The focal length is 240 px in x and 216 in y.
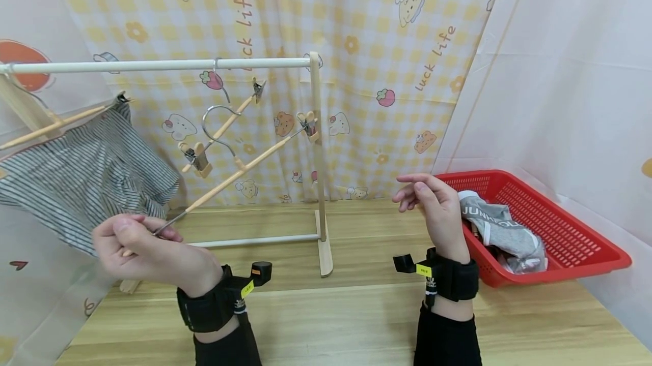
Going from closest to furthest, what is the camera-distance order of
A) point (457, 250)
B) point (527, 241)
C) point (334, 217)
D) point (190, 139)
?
point (457, 250), point (527, 241), point (190, 139), point (334, 217)

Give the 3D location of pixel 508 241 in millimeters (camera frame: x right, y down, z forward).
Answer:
(350, 129, 466)

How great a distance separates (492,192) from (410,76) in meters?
0.463

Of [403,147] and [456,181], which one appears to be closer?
[403,147]

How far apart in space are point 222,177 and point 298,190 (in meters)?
0.212

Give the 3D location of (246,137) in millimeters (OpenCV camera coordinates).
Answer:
(-202, -120, 576)

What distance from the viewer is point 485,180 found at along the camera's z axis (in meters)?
0.698

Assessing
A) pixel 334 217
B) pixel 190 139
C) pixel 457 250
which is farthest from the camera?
pixel 334 217

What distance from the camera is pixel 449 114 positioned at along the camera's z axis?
23.43 inches

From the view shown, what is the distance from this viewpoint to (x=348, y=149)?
640mm

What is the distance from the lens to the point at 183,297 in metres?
0.261

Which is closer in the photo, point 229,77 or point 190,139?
point 229,77

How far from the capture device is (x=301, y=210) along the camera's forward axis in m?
0.709

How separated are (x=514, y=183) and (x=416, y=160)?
269mm

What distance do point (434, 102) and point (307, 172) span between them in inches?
14.56

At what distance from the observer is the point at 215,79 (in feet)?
1.650

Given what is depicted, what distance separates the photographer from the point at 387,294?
486mm

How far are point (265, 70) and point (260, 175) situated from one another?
0.291 meters

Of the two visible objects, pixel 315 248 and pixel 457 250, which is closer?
pixel 457 250

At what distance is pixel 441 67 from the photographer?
0.529 meters

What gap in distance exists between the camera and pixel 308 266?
53.9cm

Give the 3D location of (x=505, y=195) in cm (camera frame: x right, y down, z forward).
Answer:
(49.1, 4.1, 66.3)

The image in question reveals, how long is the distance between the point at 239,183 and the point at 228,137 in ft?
0.522
